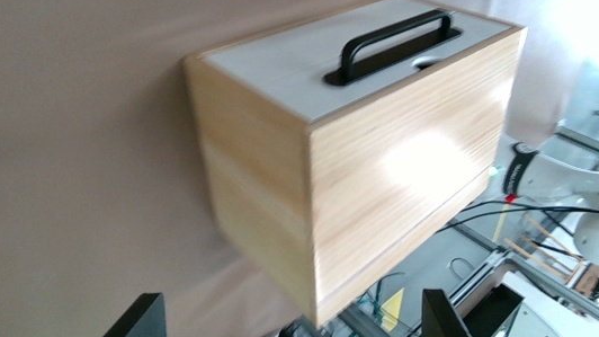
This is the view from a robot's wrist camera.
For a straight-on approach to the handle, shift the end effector 0.04 m to the right and 0.13 m up.
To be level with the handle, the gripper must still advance 0.25 m.
